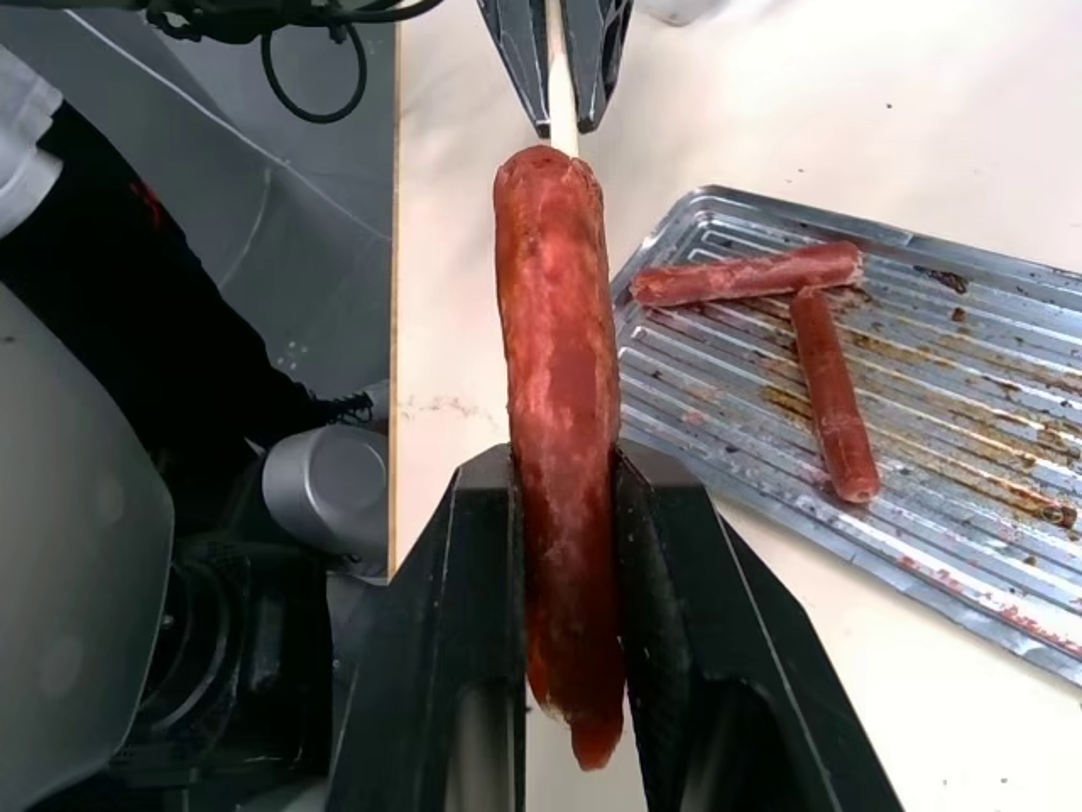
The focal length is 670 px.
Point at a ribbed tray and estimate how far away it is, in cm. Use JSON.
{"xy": [964, 337], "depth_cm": 24.2}
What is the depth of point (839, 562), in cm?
23.1
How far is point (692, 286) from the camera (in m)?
0.274
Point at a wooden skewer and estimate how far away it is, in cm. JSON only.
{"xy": [553, 29], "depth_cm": 14.9}
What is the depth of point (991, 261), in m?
0.248
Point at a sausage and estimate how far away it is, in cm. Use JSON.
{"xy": [546, 195], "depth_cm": 9.8}
